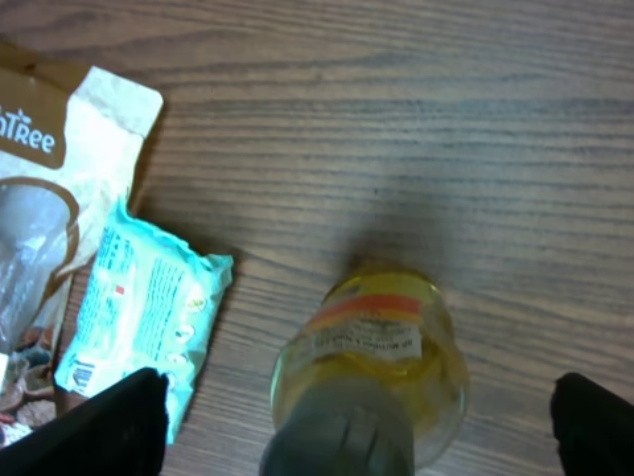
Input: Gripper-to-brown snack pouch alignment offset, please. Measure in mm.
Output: Left by 178 mm, then up by 32 mm
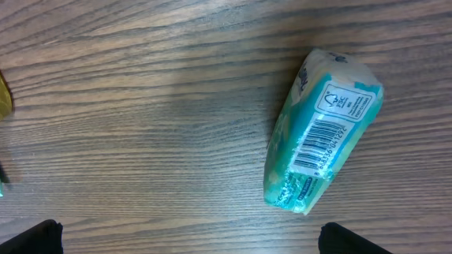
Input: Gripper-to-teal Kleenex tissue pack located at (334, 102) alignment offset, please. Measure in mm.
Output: Right by 53 mm, then up by 44 mm
